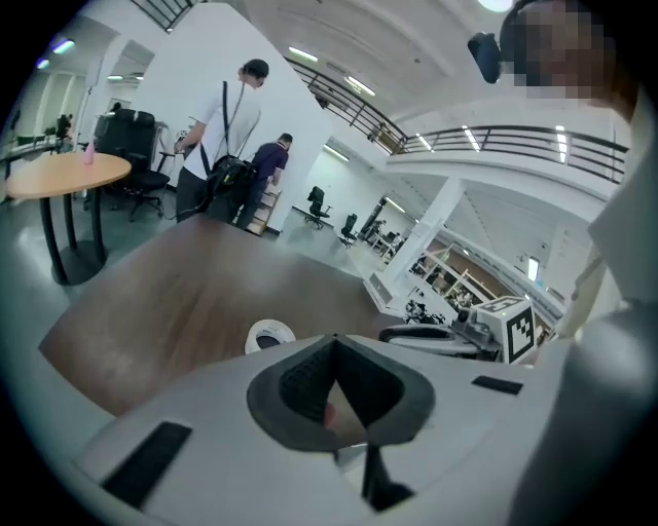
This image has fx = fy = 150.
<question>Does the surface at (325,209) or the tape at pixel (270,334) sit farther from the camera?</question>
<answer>the surface at (325,209)</answer>
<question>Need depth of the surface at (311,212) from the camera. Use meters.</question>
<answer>4.99 m</answer>
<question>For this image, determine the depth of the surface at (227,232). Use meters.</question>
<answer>0.65 m</answer>
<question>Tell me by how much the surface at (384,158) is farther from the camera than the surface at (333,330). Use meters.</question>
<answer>3.45 m</answer>
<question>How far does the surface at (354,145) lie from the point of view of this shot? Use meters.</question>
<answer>3.66 m</answer>
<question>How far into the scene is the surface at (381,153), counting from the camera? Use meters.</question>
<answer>3.88 m</answer>
